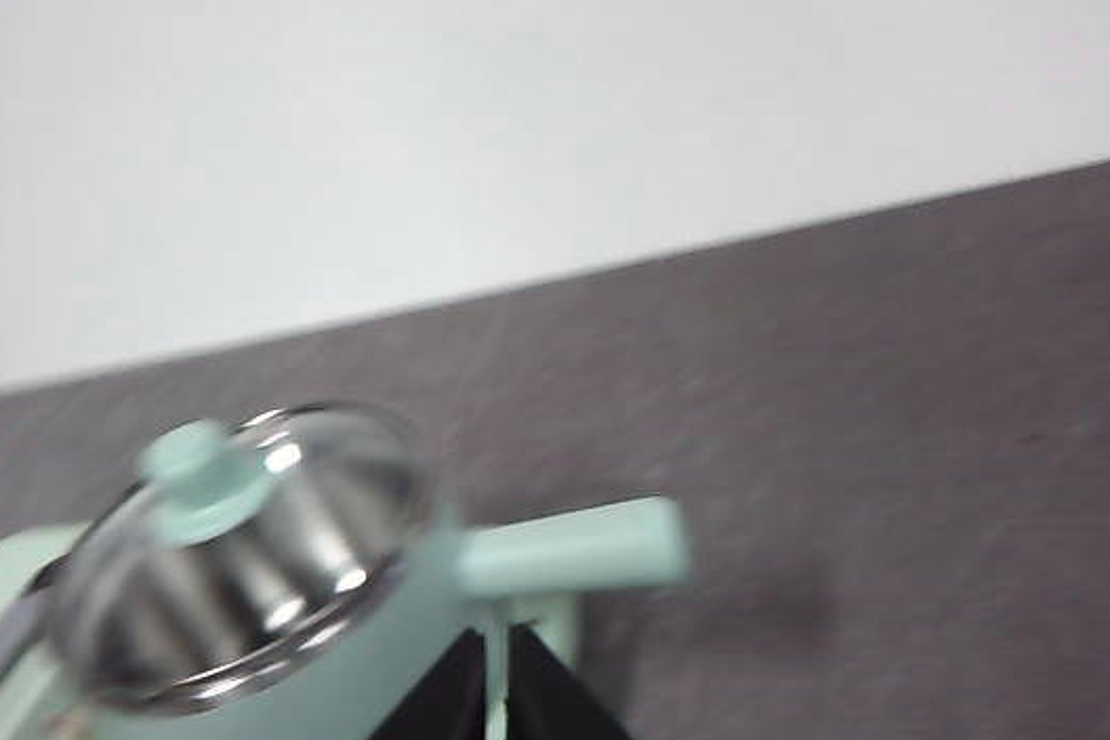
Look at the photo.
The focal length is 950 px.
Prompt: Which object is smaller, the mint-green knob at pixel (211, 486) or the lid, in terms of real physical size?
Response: the mint-green knob

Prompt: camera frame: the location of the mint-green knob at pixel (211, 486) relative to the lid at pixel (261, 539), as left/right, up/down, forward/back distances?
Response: left by 0.7 in, up by 0.7 in, back by 0.0 in

